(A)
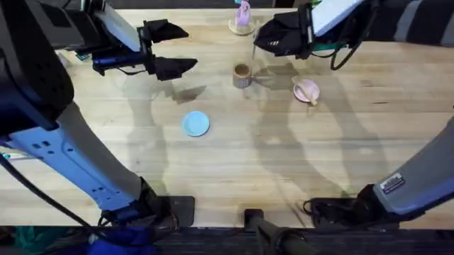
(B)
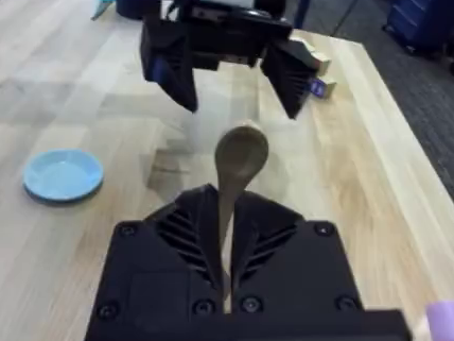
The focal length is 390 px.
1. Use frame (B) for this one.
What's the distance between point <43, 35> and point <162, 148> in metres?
0.348
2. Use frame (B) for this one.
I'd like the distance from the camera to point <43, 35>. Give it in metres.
0.658
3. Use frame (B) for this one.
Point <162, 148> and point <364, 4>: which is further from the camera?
point <364, 4>
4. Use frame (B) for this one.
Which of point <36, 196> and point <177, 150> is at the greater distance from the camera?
point <177, 150>
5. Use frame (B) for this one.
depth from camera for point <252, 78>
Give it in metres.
0.696
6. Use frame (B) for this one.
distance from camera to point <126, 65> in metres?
0.640
